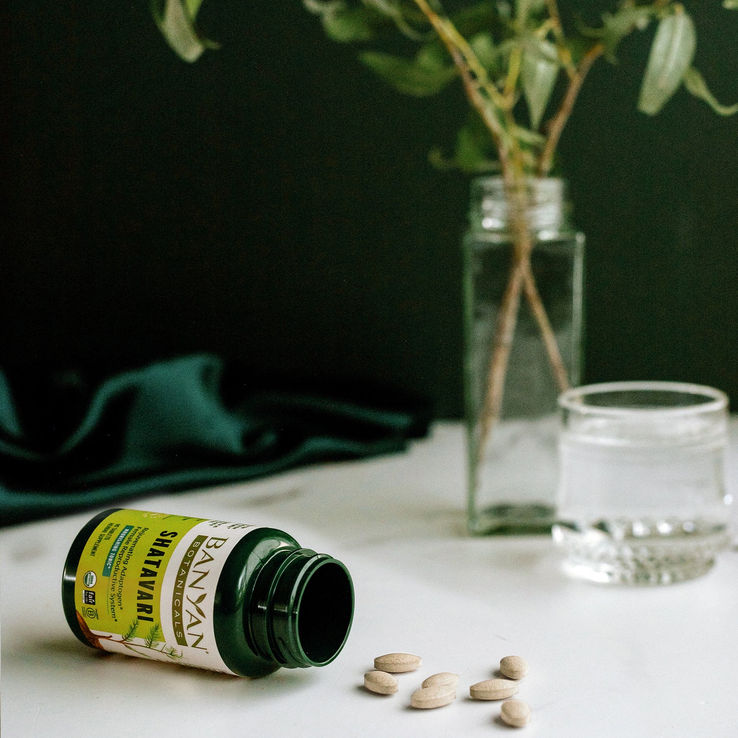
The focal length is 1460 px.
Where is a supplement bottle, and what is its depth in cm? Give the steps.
Pixel: (204, 593)
Edge pixels: (64, 573), (352, 617)
Apparent size = √((352 - 64)² + (617 - 573)²) = 291 px
Real size ≈ 10.3 cm
Distance from the camera = focal length × real size / apparent size = 1460 × 10.3 / 291 = 51.7 cm
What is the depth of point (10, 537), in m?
0.69
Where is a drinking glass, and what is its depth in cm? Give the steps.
Pixel: (641, 480)
Edge pixels: (633, 584), (650, 381)
Apparent size = √((650 - 633)² + (584 - 381)²) = 204 px
Real size ≈ 8.7 cm
Distance from the camera = focal length × real size / apparent size = 1460 × 8.7 / 204 = 62.3 cm
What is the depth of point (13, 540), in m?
0.68
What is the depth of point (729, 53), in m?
0.86
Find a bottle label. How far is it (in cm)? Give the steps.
Pixel: (154, 585)
Edge pixels: (111, 650), (200, 517)
Apparent size = √((200 - 111)² + (650 - 517)²) = 160 px
Real size ≈ 5.7 cm
Distance from the camera = focal length × real size / apparent size = 1460 × 5.7 / 160 = 52.0 cm
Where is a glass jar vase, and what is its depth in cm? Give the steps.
Pixel: (528, 354)
Edge pixels: (510, 531), (528, 180)
Apparent size = √((528 - 510)² + (531 - 180)²) = 351 px
Real size ≈ 16.5 cm
Distance from the camera = focal length × real size / apparent size = 1460 × 16.5 / 351 = 68.6 cm
